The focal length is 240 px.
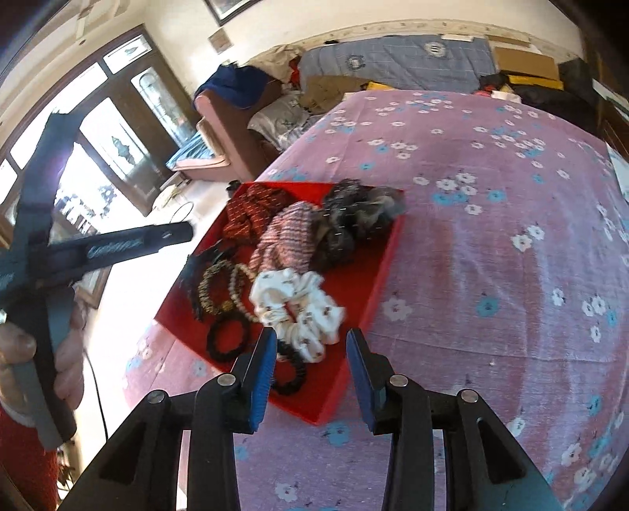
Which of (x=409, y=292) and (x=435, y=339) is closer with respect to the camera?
(x=435, y=339)

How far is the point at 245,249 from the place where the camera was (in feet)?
1.000

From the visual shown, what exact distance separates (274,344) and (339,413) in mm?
108

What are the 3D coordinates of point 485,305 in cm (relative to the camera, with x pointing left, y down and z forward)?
(-15.6, 3.1, 17.3)

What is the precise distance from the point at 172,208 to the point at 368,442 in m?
2.715

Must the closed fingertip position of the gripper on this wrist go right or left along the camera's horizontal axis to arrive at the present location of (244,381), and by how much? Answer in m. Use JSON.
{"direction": "left", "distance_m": 0.025}

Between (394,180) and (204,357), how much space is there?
0.317 meters

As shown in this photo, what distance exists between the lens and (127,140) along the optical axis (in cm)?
214.6

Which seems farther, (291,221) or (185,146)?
(185,146)

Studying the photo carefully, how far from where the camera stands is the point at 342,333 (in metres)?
0.207

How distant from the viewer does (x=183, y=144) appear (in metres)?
2.673

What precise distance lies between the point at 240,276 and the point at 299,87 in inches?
76.50

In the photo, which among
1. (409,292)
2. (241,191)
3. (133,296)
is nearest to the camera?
(409,292)

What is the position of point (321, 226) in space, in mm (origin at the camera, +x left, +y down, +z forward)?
(-10, -43, 228)

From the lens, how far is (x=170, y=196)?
1976mm

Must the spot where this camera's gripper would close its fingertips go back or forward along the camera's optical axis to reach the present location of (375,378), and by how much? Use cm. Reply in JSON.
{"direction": "back", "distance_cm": 5.1}

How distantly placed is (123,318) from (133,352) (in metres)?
2.036

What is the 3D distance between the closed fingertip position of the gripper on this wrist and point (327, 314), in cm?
6.4

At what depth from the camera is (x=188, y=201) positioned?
7.683 ft

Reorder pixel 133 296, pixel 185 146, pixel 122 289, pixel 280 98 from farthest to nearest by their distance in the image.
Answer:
pixel 185 146
pixel 122 289
pixel 133 296
pixel 280 98

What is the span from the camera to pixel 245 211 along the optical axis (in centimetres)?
30.4

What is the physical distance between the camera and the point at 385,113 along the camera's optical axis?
1.375 ft

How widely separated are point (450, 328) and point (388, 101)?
0.539 m

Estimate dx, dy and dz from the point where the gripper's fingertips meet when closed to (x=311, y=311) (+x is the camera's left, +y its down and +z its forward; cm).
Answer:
(0.0, -0.4, 6.4)

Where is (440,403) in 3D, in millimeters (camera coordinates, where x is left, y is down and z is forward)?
(-44, 45, 65)

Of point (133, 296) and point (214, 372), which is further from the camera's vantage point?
point (133, 296)

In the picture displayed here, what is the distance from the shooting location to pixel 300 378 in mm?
180
